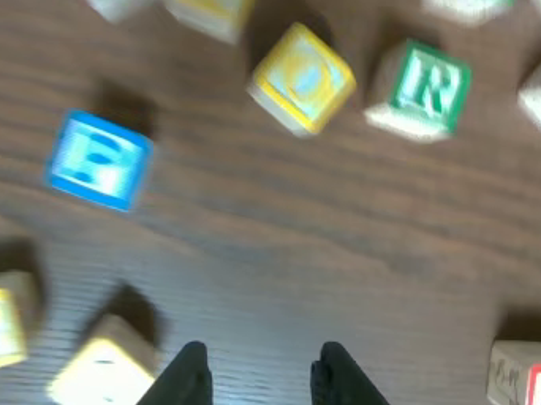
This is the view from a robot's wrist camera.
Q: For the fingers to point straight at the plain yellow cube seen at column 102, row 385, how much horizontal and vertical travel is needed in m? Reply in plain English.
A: Approximately 0.060 m left and 0.083 m down.
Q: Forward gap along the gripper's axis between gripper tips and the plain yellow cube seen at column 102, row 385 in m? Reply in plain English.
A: 0.074 m forward.
